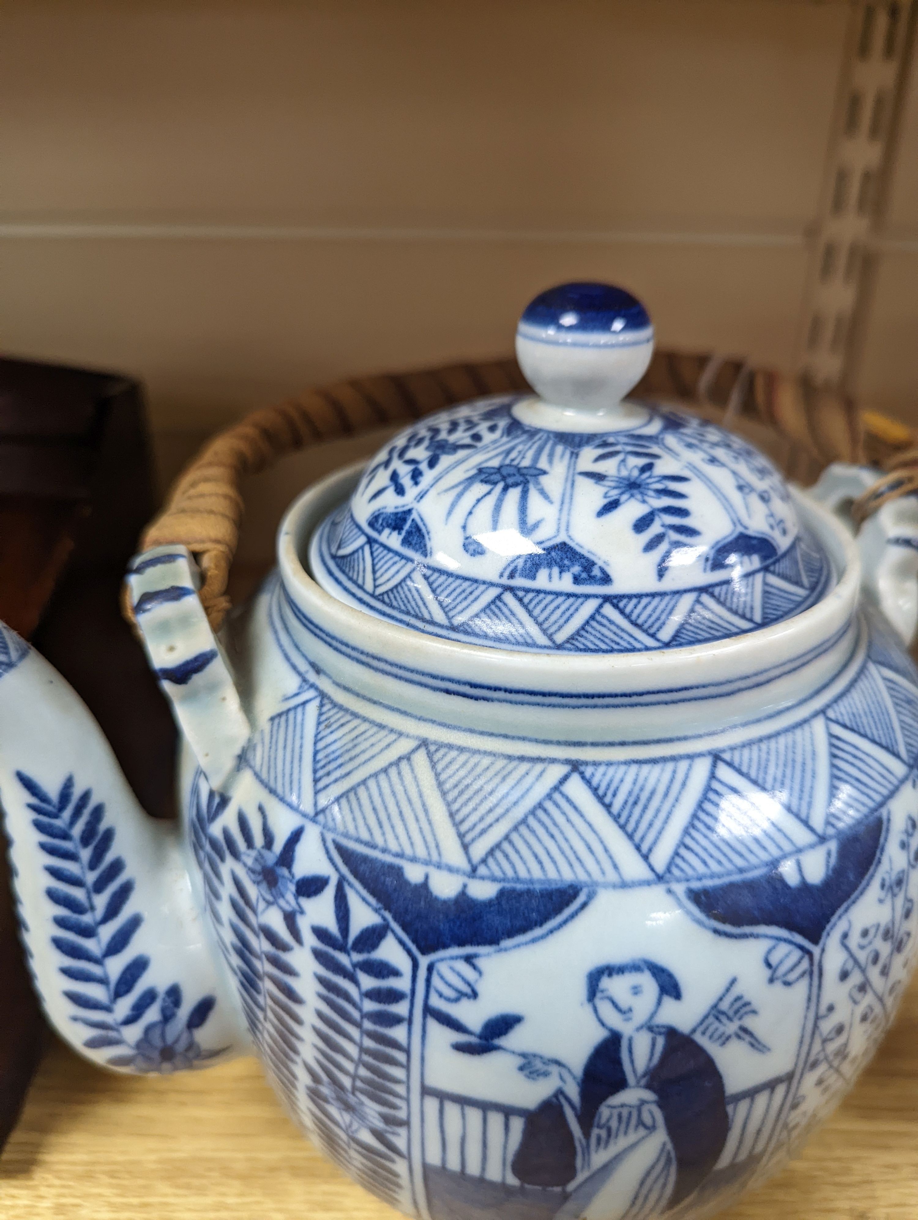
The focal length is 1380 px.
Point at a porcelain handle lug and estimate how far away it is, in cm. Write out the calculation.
Location: (188, 659)
Edges: (151, 551), (227, 776)
Span in the image = sqrt((227 - 151)**2 + (776 - 551)**2) = 237 px
Actual span ~ 4.0 cm
Depth = focal length * actual span / span in the image = 1380 * 4.0 / 237 = 23.3 cm
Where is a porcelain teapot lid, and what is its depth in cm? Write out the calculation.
Location: (573, 506)
Edges: (332, 514), (796, 514)
Span in the image = 796 - 332 = 464 px
Actual span ~ 8.3 cm
Depth = focal length * actual span / span in the image = 1380 * 8.3 / 464 = 24.7 cm
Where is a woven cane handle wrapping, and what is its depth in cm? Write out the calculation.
Location: (445, 387)
Edges: (177, 484), (902, 430)
Span in the image = sqrt((902 - 177)**2 + (484 - 430)**2) = 727 px
Actual span ~ 16.5 cm
Depth = focal length * actual span / span in the image = 1380 * 16.5 / 727 = 31.3 cm
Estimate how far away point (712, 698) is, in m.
0.223
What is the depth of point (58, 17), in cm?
35.1
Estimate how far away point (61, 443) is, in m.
0.324
